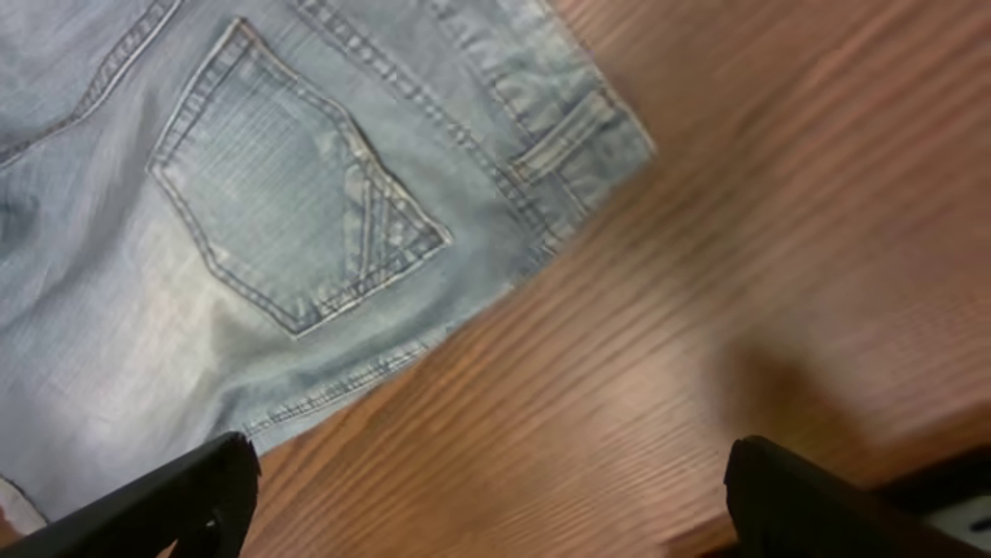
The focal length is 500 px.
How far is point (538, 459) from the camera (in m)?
0.295
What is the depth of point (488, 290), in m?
0.238
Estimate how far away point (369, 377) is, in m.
0.271
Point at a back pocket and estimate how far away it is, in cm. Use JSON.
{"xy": [287, 196], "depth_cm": 25.4}
